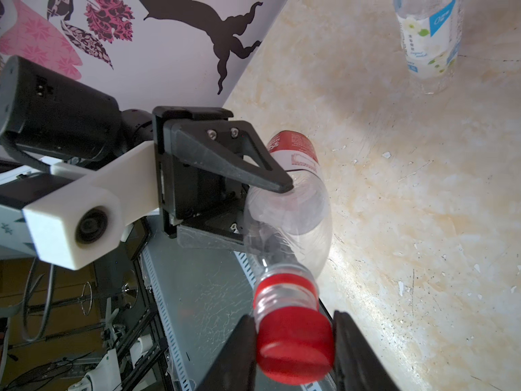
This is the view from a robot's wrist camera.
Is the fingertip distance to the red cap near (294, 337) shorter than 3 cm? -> yes
